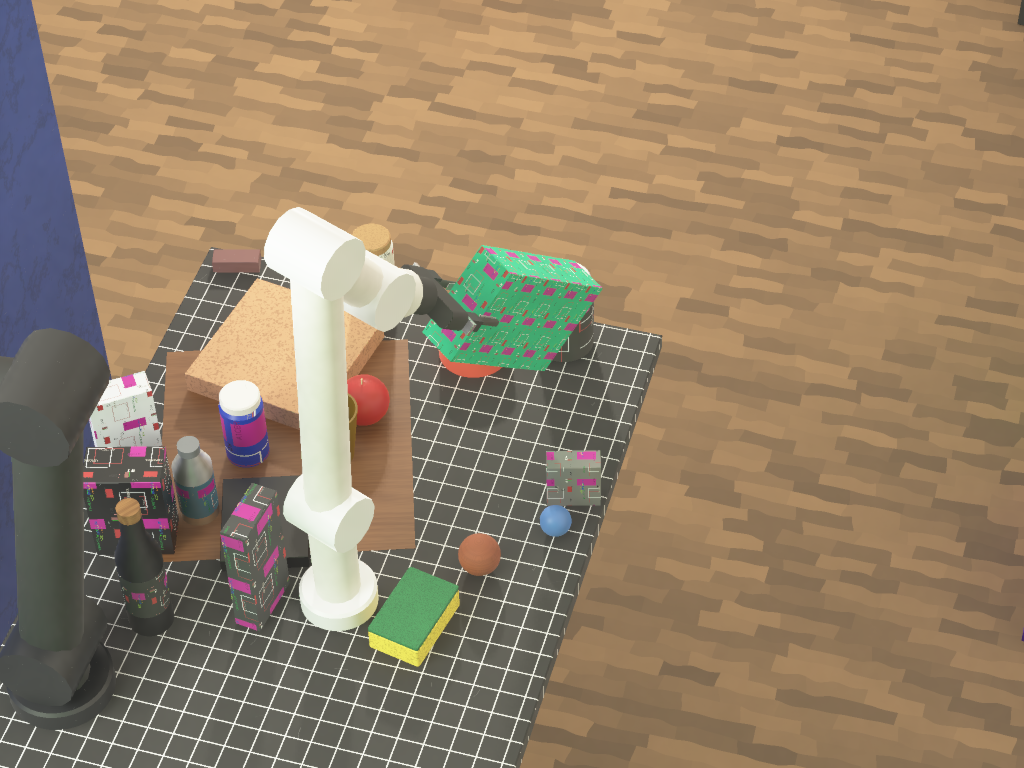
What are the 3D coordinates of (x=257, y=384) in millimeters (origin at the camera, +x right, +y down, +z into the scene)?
(-360, 1, 3412)

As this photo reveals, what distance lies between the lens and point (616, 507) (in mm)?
4107

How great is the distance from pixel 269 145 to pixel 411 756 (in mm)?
1974

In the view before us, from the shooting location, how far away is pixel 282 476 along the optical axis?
331.4cm

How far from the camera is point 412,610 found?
3.135 metres

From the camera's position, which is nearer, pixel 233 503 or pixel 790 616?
pixel 233 503

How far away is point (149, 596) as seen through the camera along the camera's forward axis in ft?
10.185

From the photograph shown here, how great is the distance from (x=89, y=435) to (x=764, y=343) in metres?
1.229

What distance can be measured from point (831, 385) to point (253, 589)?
1510 mm

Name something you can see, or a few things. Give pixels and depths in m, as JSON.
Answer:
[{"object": "bottle", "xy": [195, 483], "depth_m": 3.223}, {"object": "ball", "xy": [479, 554], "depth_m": 3.182}]

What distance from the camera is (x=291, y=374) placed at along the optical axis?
342.3 cm

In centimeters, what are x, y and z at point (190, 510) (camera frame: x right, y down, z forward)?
(-43.5, 17.1, 326.5)

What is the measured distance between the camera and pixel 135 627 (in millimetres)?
3160

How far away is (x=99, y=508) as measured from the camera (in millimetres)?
3183

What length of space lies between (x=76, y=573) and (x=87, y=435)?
41.78 inches

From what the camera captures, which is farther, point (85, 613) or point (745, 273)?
point (745, 273)

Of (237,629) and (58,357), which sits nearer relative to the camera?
(58,357)

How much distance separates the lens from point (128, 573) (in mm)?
3068
